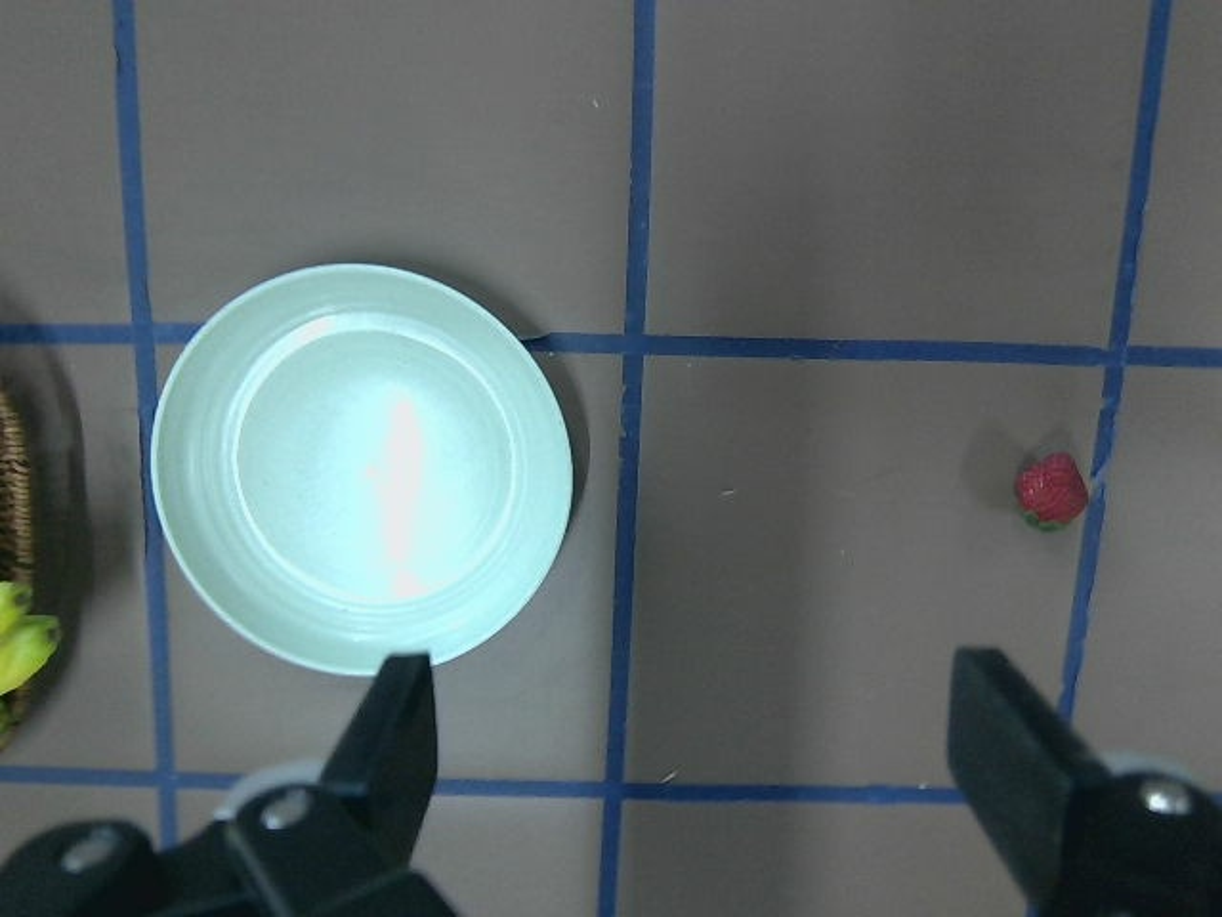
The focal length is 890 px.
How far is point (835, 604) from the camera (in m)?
0.466
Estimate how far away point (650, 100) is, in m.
0.420
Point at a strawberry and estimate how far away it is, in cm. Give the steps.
Pixel: (1051, 488)
Endpoints: (1035, 462), (1066, 523)
Apparent size = √((1066 − 1035)² + (523 − 462)²) = 68 px
True size ≈ 3.3 cm
Depth = focal length × true size ÷ apparent size = 890 × 3.3 ÷ 68 = 43.2 cm
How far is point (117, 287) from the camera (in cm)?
43.1
